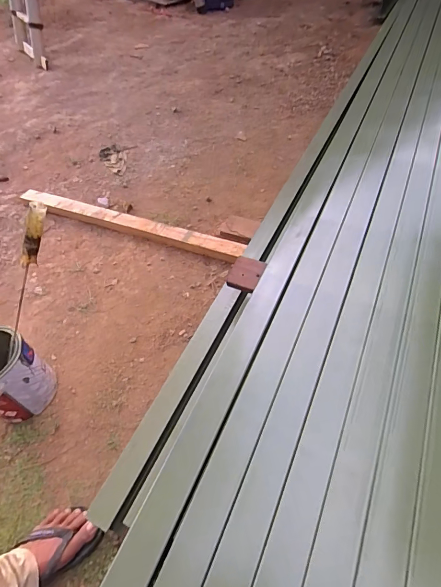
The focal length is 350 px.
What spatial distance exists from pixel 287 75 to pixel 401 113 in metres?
1.095

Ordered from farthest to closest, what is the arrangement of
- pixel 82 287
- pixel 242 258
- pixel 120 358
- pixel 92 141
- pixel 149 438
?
1. pixel 92 141
2. pixel 82 287
3. pixel 120 358
4. pixel 242 258
5. pixel 149 438

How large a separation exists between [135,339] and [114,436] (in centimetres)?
27.0

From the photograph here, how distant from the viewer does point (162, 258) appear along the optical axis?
120.7 cm

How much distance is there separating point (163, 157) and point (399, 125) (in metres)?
0.951

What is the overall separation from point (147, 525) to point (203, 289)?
0.676 m

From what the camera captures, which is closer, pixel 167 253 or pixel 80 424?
pixel 80 424

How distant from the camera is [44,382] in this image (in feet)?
2.921

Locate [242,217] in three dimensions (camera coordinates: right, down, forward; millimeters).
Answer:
(80, -280, 1298)

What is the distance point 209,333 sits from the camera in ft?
2.783

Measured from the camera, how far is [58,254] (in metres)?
1.245

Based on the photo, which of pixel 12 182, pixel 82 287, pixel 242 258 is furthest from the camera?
pixel 12 182

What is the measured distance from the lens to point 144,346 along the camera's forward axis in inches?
39.80

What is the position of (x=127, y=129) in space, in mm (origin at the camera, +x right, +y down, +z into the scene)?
(-456, -805, 1732)

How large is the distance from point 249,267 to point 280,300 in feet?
0.461

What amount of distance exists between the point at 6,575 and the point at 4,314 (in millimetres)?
710

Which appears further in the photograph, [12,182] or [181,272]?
[12,182]

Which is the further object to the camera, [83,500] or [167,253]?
[167,253]

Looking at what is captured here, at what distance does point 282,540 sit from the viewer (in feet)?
1.684

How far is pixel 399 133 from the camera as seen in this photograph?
4.085 feet

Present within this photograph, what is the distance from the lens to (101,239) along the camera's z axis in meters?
1.281

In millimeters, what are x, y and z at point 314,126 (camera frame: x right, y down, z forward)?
(455, -811, 1720)

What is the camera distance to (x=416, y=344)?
2.175ft
